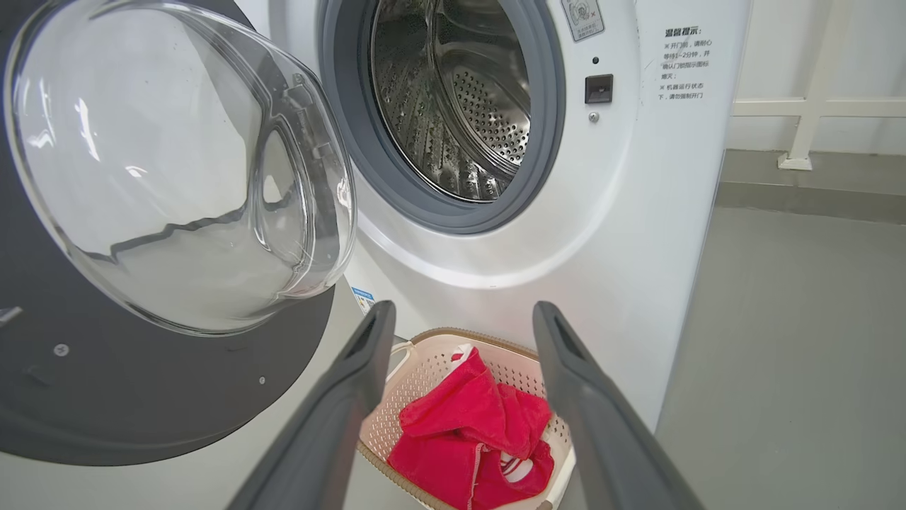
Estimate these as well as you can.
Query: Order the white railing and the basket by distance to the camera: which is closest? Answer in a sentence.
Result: Depth-wise, of the white railing and the basket, the nearer is the basket.
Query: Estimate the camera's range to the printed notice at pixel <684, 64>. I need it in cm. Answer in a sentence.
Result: Relative to the camera, the printed notice at pixel <684, 64> sits at a depth of 23.6cm.
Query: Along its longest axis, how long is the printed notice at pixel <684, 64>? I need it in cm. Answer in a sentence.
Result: A ruler laid along the printed notice at pixel <684, 64> would read about 4.7cm.
